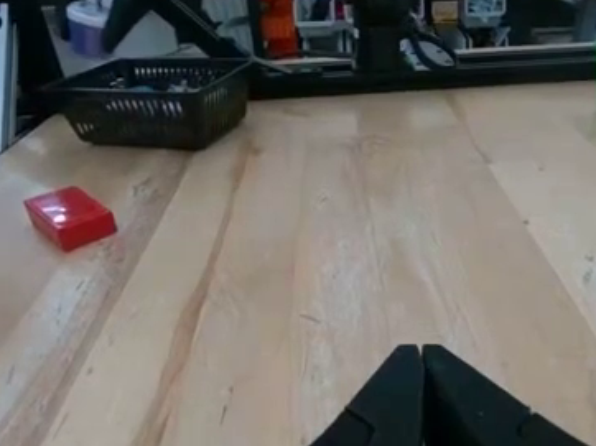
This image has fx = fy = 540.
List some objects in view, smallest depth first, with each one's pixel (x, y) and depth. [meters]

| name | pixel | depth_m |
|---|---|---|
| red box | [69, 218] | 0.334 |
| black plastic basket | [157, 102] | 0.434 |

